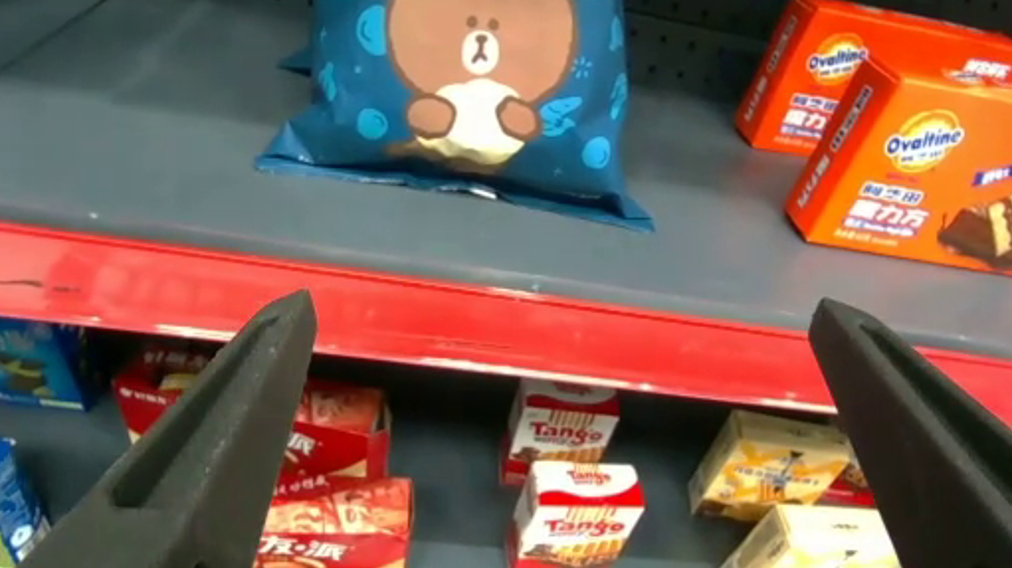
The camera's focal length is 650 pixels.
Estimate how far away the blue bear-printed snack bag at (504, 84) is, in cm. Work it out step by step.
Actual size ≈ 16.9 cm
Opposite edges: (303, 52), (626, 104)
Size in pixels = √((626 - 303)² + (104 - 52)²) = 327 px
Distance = focal length × actual size / size in pixels = 650 × 16.9 / 327 = 33.6 cm
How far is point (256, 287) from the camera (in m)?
0.29
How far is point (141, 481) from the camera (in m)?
0.08
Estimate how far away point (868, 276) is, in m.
0.38
